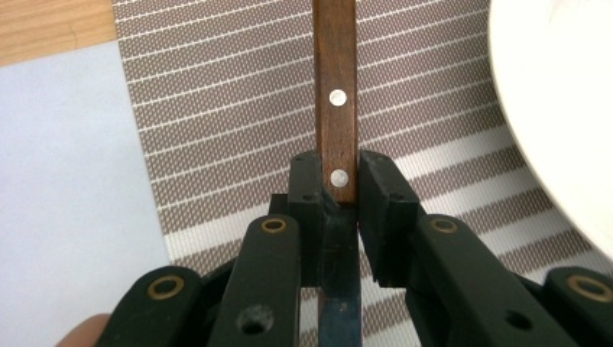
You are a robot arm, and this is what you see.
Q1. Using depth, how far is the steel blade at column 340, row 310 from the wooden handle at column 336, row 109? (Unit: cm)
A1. The distance from the steel blade at column 340, row 310 to the wooden handle at column 336, row 109 is 6.0 cm.

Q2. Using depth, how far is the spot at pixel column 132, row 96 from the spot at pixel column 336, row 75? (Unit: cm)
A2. The distance from the spot at pixel column 132, row 96 to the spot at pixel column 336, row 75 is 10.9 cm.

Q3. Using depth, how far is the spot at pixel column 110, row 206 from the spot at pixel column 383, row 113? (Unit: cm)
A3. The distance from the spot at pixel column 110, row 206 to the spot at pixel column 383, row 113 is 13.5 cm.

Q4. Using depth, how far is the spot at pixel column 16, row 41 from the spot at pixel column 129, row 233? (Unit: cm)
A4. The distance from the spot at pixel column 16, row 41 to the spot at pixel column 129, row 233 is 14.1 cm.

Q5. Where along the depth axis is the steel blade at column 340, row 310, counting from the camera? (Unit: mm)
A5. Along the camera's viewing axis, the steel blade at column 340, row 310 is 93 mm out.

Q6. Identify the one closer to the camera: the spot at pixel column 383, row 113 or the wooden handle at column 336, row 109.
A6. Measured from the camera, the closer of the spot at pixel column 383, row 113 and the wooden handle at column 336, row 109 is the wooden handle at column 336, row 109.

